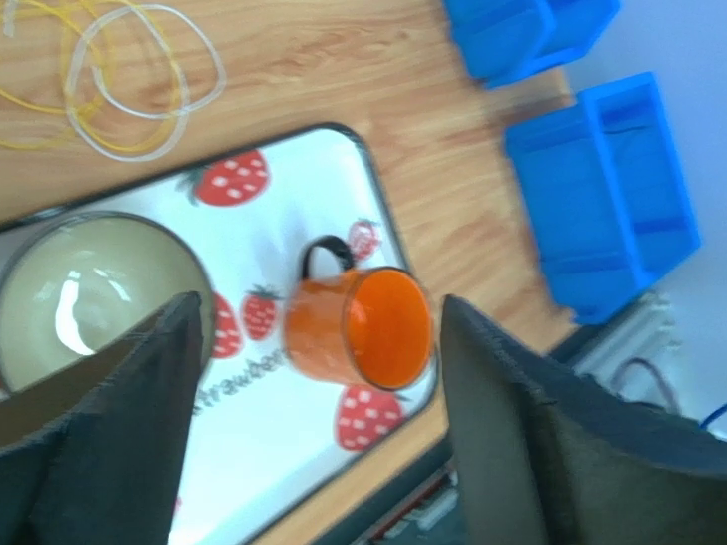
Question: Suppose a toy car drives from the bowl near (x=103, y=267) straight to the photo's right side. Does it have to cross the middle of the photo?
a: yes
b: no
Answer: a: yes

Question: If the goal is to get the bowl near (x=103, y=267) nearer the photo's vertical midline, should I tap its left or right side?
a: left
b: right
Answer: a: left

